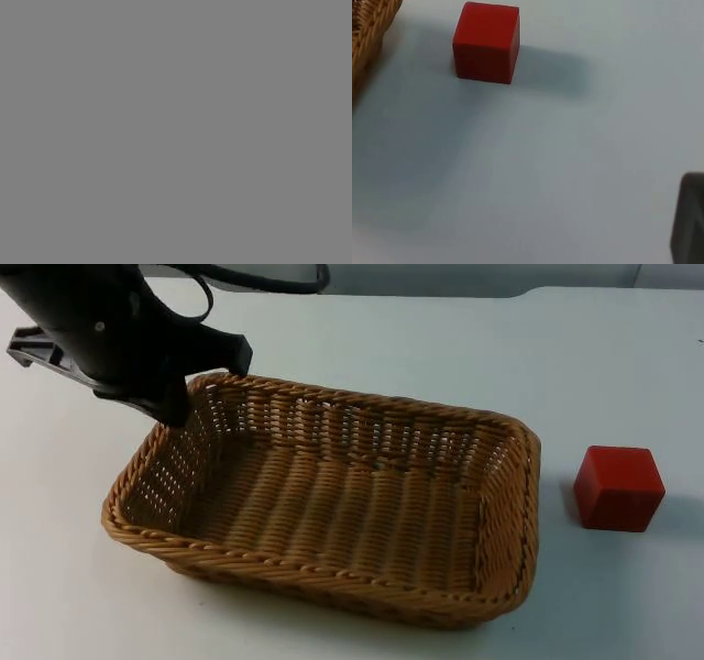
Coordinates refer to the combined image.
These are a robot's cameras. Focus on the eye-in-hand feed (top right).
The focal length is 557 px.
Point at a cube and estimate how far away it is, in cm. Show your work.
Position in the image: (485, 42)
Edges: (481, 81), (491, 4)
Apparent span = sqrt((491 - 481)^2 + (81 - 4)^2) = 78 px
Physical span: about 6.9 cm
Distance from the camera = focal length * physical span / apparent span = 557 * 6.9 / 78 = 49.3 cm
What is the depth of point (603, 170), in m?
0.44
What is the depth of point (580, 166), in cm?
44.1
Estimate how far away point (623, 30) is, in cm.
53.5
